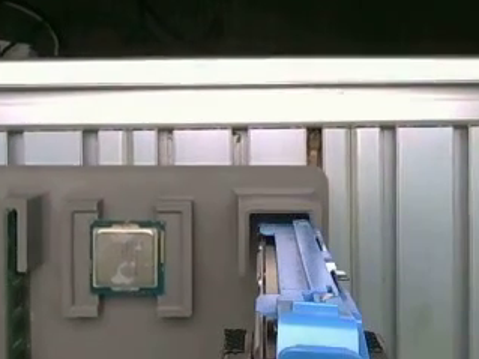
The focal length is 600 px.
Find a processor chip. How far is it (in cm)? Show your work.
Pixel: (126, 247)
Opposite edges: (127, 221), (127, 292)
Apparent size = 292 - 221 = 71 px
Physical size ~ 3.6 cm
Depth = focal length * physical size / apparent size = 600 * 3.6 / 71 = 30.4 cm
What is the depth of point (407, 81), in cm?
32.2
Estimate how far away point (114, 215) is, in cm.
30.3
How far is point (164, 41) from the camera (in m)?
1.150
